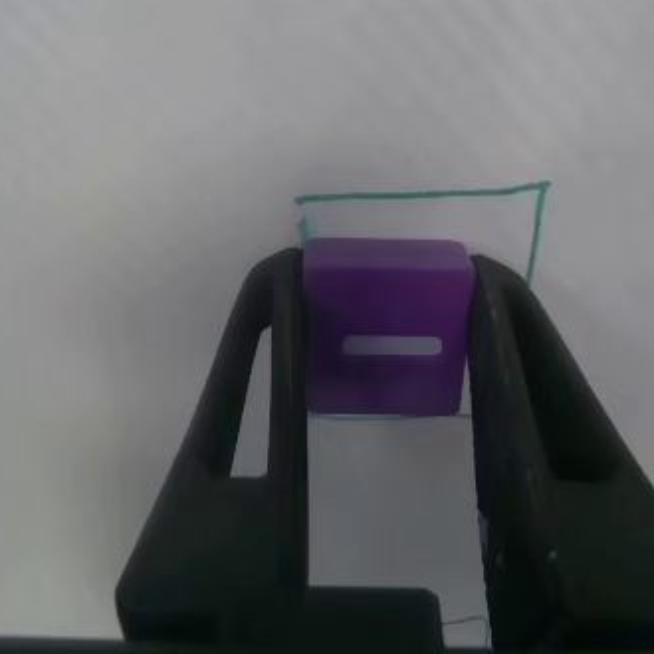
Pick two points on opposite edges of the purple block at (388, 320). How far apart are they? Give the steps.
True size ~ 3.3 cm
Edges: (386, 412), (390, 240)
Size in the image = sqrt((390 - 386)**2 + (412 - 240)**2) = 172 px
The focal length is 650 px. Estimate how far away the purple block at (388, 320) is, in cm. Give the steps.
Distance = focal length * true size / size in the image = 650 * 3.3 / 172 = 12.5 cm
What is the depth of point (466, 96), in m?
0.11
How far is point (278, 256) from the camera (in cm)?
11.9
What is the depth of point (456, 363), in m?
0.12
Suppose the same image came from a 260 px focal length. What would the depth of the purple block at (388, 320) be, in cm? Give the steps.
Distance = focal length * true size / size in the image = 260 * 3.3 / 172 = 5.0 cm
